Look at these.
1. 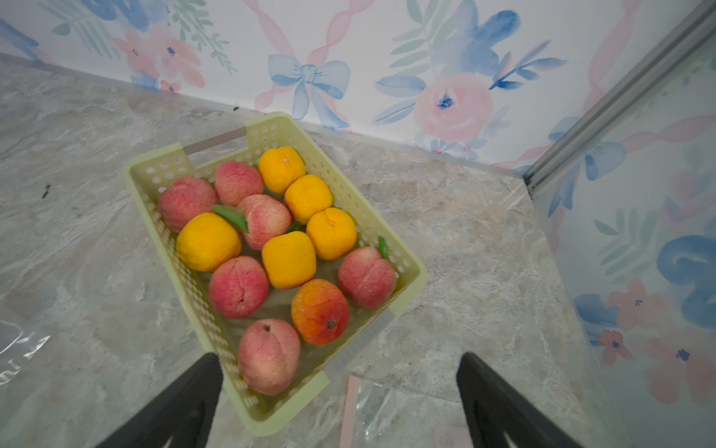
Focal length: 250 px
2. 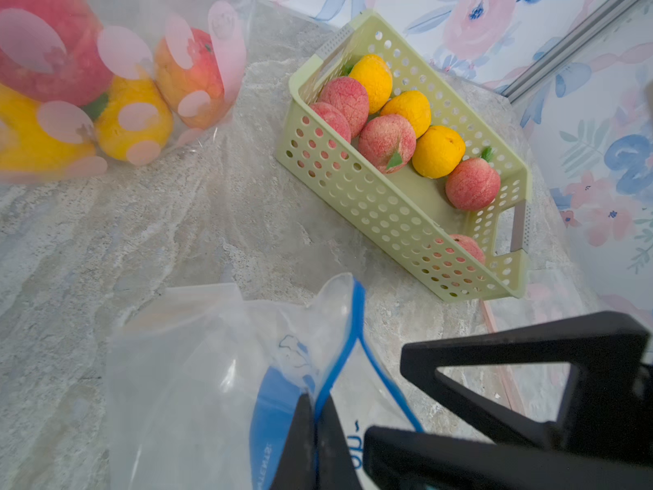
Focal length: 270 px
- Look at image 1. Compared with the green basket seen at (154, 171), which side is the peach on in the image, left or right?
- right
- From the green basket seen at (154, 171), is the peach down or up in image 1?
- down
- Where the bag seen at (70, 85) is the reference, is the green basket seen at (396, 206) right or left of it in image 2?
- right
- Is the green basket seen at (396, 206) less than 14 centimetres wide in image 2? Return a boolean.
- false
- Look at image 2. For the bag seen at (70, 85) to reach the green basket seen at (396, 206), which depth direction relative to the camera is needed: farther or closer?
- farther
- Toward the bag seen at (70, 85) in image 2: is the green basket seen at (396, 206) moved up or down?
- up
